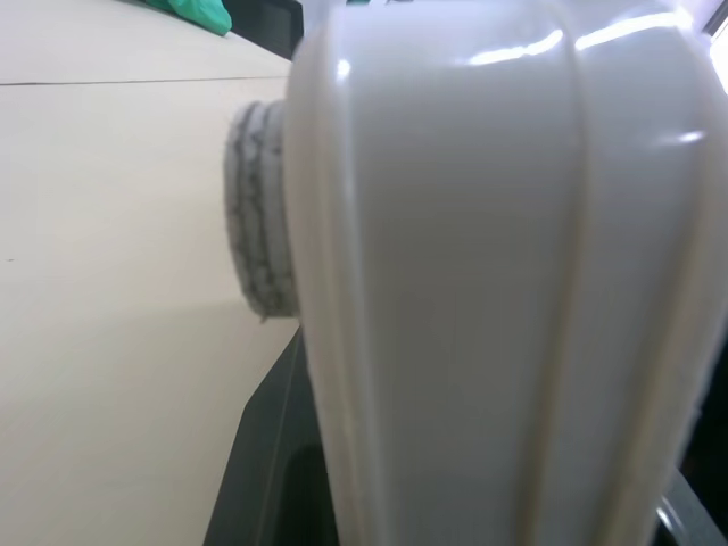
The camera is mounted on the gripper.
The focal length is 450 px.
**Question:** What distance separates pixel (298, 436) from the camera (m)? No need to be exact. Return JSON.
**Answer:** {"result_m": 0.06}

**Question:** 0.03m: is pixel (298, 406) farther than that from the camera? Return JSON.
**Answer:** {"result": true}

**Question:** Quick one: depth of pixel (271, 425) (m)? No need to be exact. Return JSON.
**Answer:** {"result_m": 0.06}

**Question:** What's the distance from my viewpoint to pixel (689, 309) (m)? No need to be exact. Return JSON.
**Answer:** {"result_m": 0.05}

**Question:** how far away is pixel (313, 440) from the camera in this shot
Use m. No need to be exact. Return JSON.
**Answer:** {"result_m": 0.06}

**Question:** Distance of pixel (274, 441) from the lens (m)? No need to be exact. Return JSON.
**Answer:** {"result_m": 0.06}

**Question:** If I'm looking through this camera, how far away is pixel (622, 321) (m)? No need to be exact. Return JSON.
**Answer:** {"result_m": 0.05}

